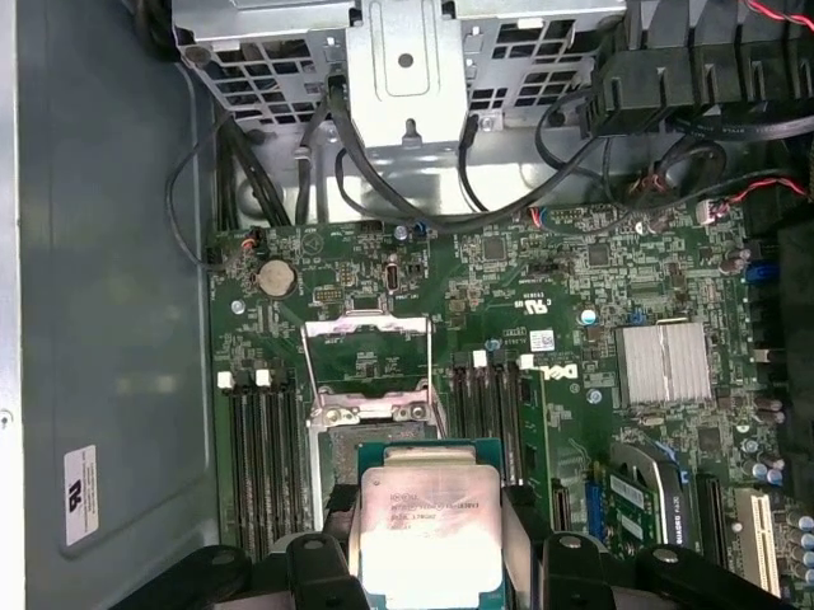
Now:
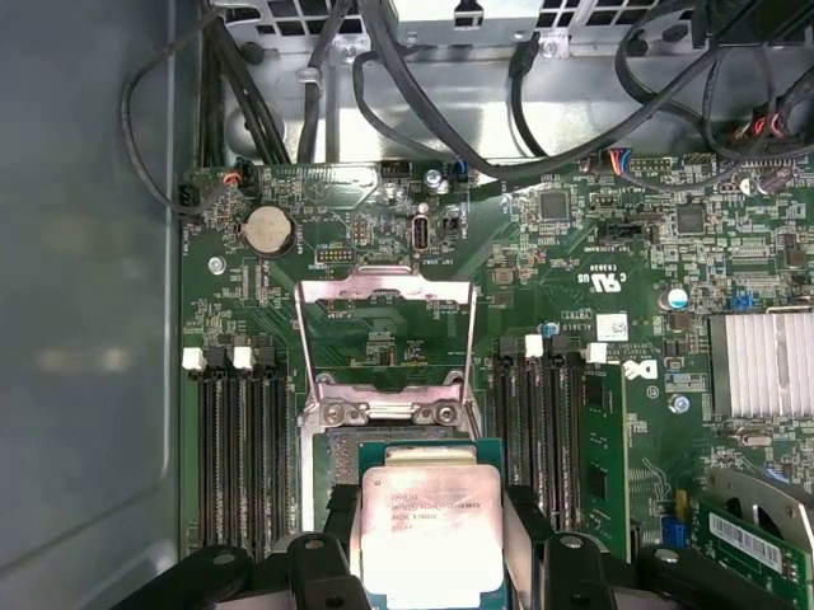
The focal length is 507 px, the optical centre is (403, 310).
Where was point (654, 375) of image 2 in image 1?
[575, 375]
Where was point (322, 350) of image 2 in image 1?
[322, 368]
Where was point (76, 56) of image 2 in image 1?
[139, 171]
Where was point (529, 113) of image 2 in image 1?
[473, 177]
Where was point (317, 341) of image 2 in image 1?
[318, 361]
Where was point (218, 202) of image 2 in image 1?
[236, 258]
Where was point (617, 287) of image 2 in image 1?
[544, 310]
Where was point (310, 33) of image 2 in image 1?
[301, 121]
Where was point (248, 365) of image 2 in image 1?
[267, 383]
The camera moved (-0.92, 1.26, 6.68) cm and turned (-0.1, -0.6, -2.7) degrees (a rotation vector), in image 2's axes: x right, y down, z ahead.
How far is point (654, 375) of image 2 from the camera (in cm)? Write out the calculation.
In image 1: (575, 375)
Lens distortion: small
Corrected for the turn = (575, 375) rotated by (0.1, 0.6, 2.7) degrees = (578, 383)
Shift in x = 578 - 654 = -76 px
Pixels from centre = 578 - 403 = 175 px
Depth = (focal length * move right - pixels from centre * move ahead) / shift = (507 * (-0.92) - 175 * 6.68) / (-76) = (-466.44 - 1169) / (-76) = -1635.44 / (-76) = 21.5 cm
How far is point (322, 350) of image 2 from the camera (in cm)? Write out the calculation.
In image 1: (322, 368)
Lens distortion: small
Corrected for the turn = (322, 368) rotated by (0.1, 0.6, 2.7) degrees = (325, 363)
Shift in y = 363 - 350 = 13 px
Pixels from centre = 363 - 310 = 53 px
Depth = (focal length * move down - pixels from centre * move ahead) / shift = (507 * 1.26 - 53 * 6.68) / 13 = (638.82 - 354.04) / 13 = 284.78 / 13 = 21.9 cm
